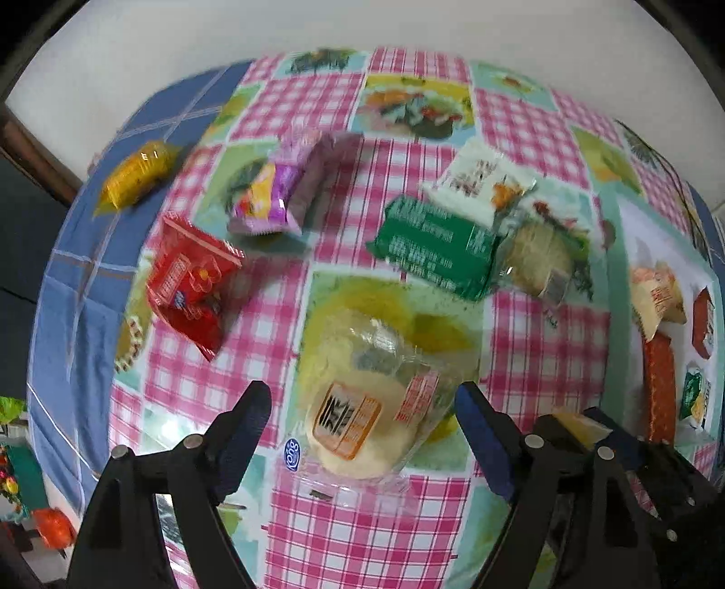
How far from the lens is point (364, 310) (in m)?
0.17

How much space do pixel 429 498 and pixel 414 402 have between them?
0.08 m

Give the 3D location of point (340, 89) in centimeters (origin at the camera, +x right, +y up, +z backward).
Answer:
(-2.3, 23.8, -22.8)

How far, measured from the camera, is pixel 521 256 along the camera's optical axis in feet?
0.51

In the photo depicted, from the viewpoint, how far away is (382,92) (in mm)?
222

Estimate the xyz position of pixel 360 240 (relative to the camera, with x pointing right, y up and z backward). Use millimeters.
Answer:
(-1, 48, -185)

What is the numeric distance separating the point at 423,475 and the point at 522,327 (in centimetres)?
11.5

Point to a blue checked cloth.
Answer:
(82,290)

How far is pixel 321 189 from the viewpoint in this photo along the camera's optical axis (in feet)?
0.65

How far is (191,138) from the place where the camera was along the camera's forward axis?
0.763 ft

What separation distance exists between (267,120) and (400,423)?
0.29 metres

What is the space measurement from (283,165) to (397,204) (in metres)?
0.08

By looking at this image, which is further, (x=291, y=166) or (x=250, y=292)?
(x=250, y=292)

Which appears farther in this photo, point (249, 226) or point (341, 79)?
point (341, 79)

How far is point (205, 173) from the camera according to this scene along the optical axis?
213 millimetres

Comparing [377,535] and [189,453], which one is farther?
[377,535]

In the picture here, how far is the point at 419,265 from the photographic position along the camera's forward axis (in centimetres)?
15.5

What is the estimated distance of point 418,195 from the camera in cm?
19.3
